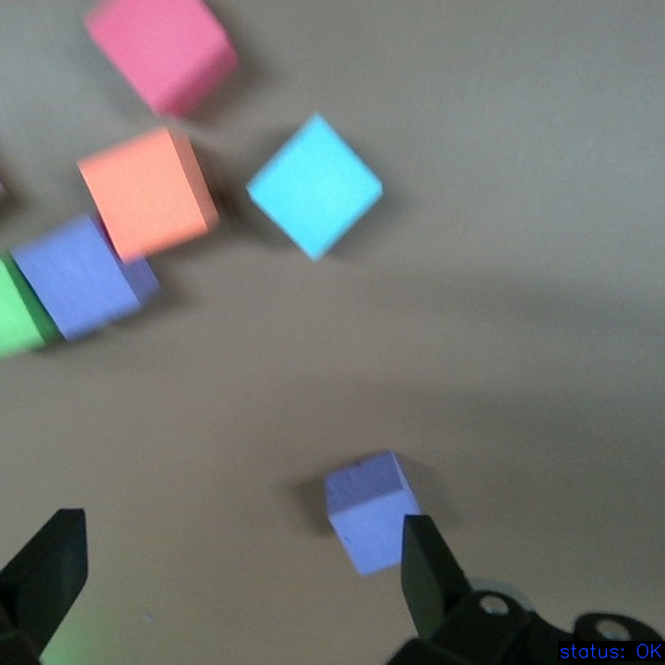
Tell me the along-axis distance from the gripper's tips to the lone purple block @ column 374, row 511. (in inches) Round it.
9 inches
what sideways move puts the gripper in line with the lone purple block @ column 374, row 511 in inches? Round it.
3 inches right
